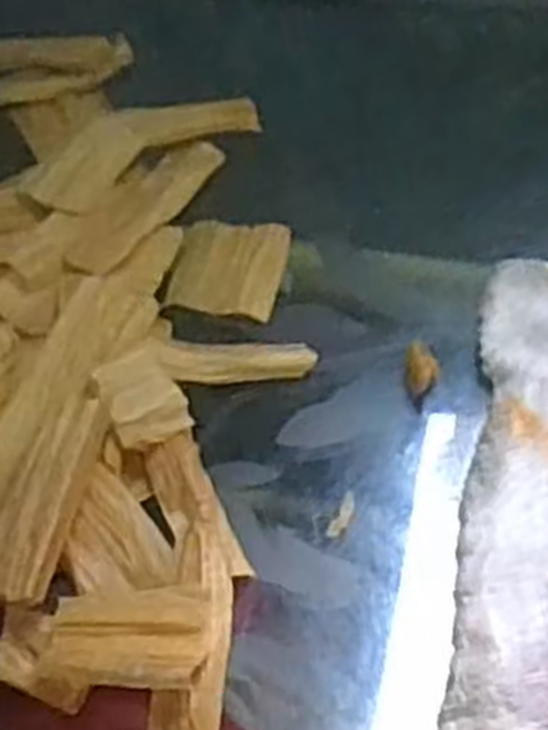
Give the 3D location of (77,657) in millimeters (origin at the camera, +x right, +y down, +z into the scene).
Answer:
(-58, 86, 321)

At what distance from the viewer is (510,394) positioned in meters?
0.39

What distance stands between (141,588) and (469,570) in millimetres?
103

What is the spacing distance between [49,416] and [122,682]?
101mm

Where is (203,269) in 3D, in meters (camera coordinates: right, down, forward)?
(-0.027, -0.036, 0.441)

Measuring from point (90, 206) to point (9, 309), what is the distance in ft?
0.20

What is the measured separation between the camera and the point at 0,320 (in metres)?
0.41

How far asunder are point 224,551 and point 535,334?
144 millimetres

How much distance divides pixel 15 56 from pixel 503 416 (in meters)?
0.28

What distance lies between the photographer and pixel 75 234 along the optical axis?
44.1cm

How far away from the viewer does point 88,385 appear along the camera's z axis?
0.38 metres

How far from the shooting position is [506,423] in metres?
0.38

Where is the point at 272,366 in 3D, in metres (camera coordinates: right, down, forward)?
(-0.001, 0.001, 0.401)

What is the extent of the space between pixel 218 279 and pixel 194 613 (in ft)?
0.50

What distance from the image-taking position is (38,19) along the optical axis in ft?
2.03

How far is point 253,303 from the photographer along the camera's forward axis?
0.43 m

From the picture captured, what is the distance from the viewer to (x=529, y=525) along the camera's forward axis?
0.35 m

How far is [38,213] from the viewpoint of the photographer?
1.468 feet
